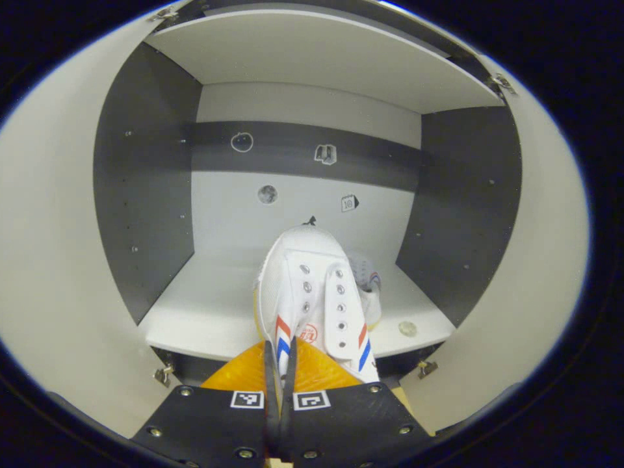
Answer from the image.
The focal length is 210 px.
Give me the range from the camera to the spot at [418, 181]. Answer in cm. About 31.9 cm
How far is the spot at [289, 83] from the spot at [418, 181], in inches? About 10.7 in
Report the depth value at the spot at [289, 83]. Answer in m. About 0.231 m
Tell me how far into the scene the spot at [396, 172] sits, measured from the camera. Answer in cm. About 30.8 cm
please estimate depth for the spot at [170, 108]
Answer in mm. About 153 mm
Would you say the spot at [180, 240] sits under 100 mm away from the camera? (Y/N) N
